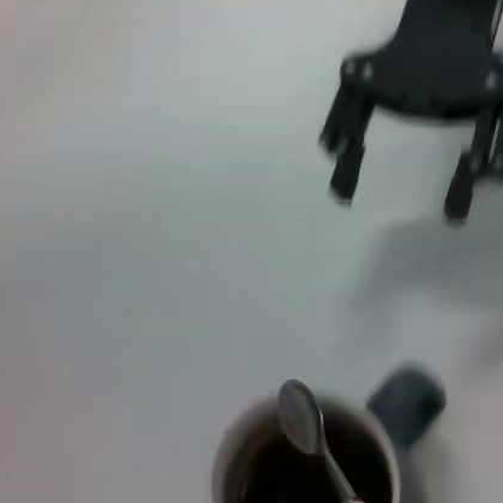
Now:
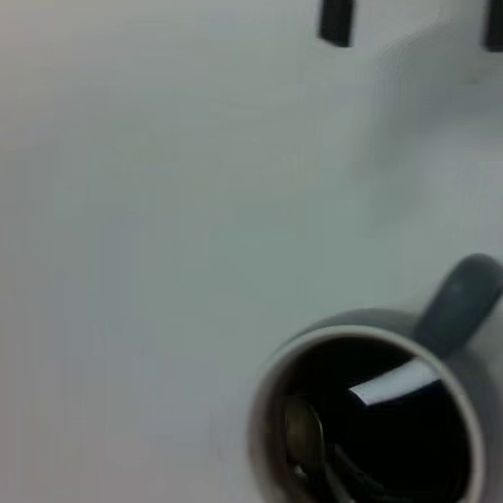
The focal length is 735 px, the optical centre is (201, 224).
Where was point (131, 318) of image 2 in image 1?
[125, 418]
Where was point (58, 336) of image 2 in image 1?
[58, 424]
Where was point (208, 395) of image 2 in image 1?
[177, 495]
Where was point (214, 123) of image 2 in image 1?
[230, 274]
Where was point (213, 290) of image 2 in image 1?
[201, 404]
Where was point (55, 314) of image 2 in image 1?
[60, 405]
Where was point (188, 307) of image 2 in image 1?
[176, 415]
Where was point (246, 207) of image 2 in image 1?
[242, 341]
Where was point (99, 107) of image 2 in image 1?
[142, 247]
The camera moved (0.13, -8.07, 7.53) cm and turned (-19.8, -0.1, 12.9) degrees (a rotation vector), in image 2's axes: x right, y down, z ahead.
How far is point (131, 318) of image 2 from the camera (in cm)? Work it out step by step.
Match in image 1: (125, 418)
Lens distortion: small
Without the rotation = (125, 418) rotated by (19.8, 0.1, -12.9) degrees = (144, 173)
Shift in y = 173 − 318 = -145 px
Pixels from centre = 173 − 224 = -51 px
Depth = (focal length × move down − pixels from centre × move ahead) / shift = (735 × (-8.07) − (-51) × 7.53) / (-145) = (-5931.45 − (-384.03)) / (-145) = -5547.42 / (-145) = 38.3 cm
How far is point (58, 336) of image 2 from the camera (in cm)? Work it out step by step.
Match in image 1: (58, 424)
Lens distortion: small
Without the rotation = (58, 424) rotated by (19.8, 0.1, -12.9) degrees = (83, 193)
Shift in y = 193 − 336 = -143 px
Pixels from centre = 193 − 224 = -31 px
Depth = (focal length × move down − pixels from centre × move ahead) / shift = (735 × (-8.07) − (-31) × 7.53) / (-143) = (-5931.45 − (-233.43)) / (-143) = -5698.02 / (-143) = 39.8 cm
